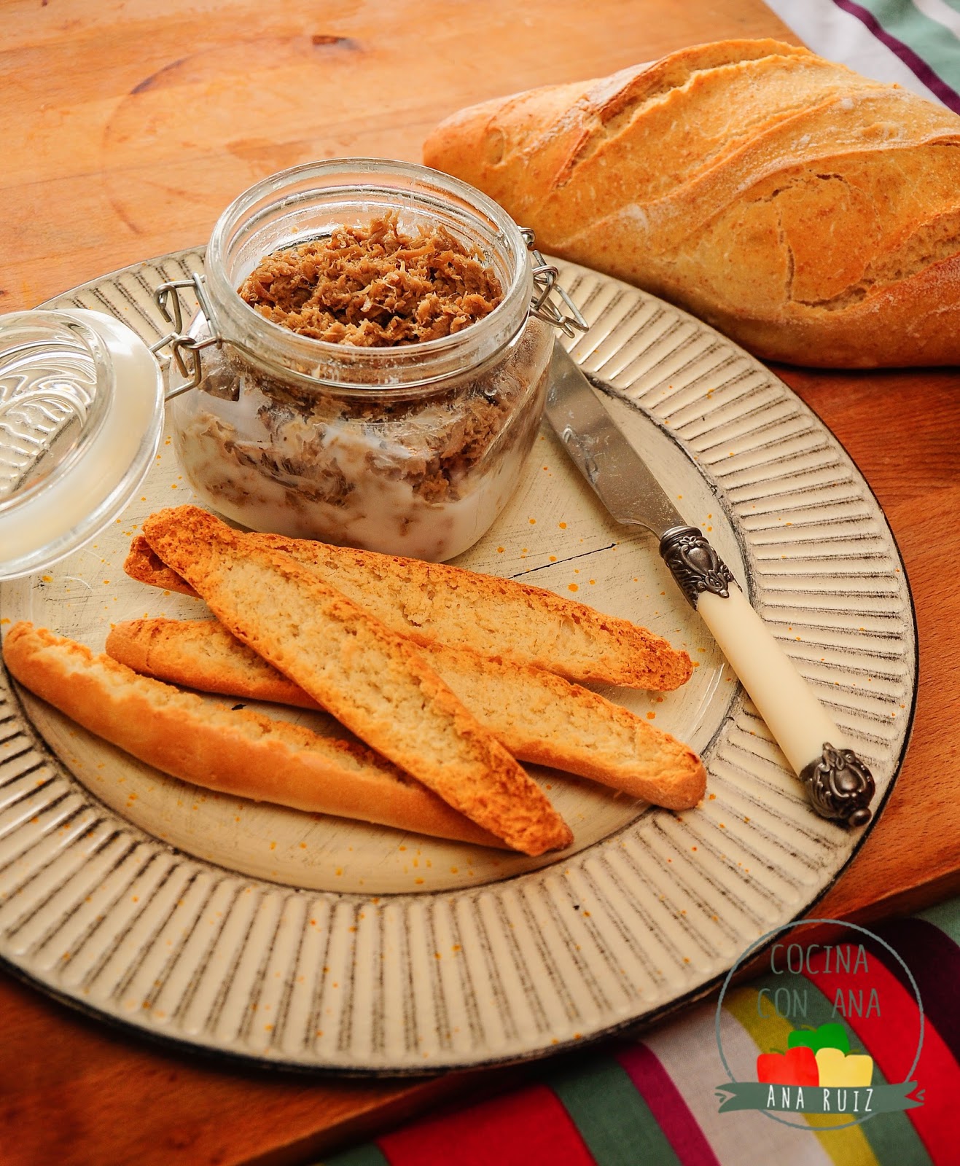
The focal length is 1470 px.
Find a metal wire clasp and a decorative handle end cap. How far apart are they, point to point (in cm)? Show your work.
Metal wire clasp: pixel (178, 335), depth ~ 43.7 cm
Decorative handle end cap: pixel (840, 786), depth ~ 41.0 cm
Offset across the image ~ 23.0 cm
Depth offset = 43.7 - 41.0 = 2.7 cm
Distance = sqrt(offset across the image**2 + depth offset**2) = sqrt(23.0**2 + 2.7**2) = 23.2 cm
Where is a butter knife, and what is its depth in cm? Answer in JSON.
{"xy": [711, 600], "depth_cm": 45.1}
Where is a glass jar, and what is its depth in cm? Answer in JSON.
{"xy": [361, 400], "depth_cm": 42.6}
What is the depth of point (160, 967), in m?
0.374
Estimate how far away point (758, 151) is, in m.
0.546
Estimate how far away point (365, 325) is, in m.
0.423
